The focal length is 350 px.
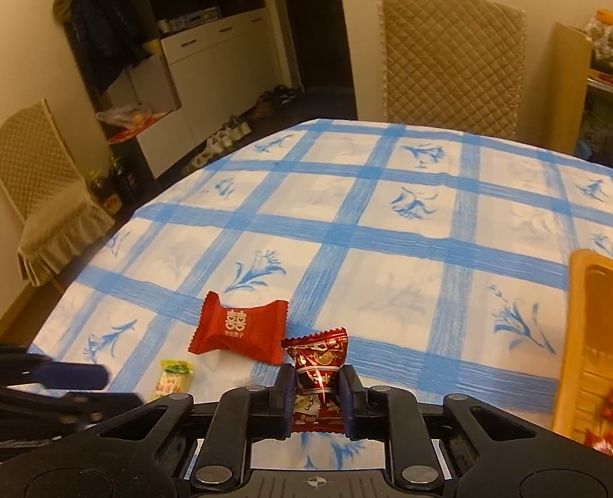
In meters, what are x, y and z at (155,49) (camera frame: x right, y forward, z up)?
(-0.920, 1.774, 1.255)

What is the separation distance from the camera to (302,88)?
10.040 ft

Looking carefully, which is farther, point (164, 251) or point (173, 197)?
point (173, 197)

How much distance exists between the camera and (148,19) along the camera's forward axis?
65.10 inches

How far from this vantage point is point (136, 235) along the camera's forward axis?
1.322 feet

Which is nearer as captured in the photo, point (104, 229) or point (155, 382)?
point (155, 382)

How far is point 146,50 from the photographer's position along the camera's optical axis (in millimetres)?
1778

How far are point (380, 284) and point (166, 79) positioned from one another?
216.8 centimetres

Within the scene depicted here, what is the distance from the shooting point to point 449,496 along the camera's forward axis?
4.6 cm

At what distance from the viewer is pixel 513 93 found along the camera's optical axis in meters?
0.835

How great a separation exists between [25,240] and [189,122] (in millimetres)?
1300

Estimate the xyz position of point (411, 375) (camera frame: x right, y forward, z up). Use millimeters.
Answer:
(69, 215, -82)

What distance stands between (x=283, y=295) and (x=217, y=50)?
246.9 centimetres

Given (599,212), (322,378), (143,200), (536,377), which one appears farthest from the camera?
(143,200)

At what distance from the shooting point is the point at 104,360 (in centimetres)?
26.8

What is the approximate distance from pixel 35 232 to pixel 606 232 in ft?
6.213

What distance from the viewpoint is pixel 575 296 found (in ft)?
0.523

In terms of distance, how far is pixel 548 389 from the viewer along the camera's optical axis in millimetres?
182

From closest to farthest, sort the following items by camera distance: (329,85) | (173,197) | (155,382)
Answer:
(155,382) < (173,197) < (329,85)

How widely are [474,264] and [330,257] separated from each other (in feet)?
0.413

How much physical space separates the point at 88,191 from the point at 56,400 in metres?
1.646

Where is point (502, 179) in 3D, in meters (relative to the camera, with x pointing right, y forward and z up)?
(0.227, 0.362, 0.087)
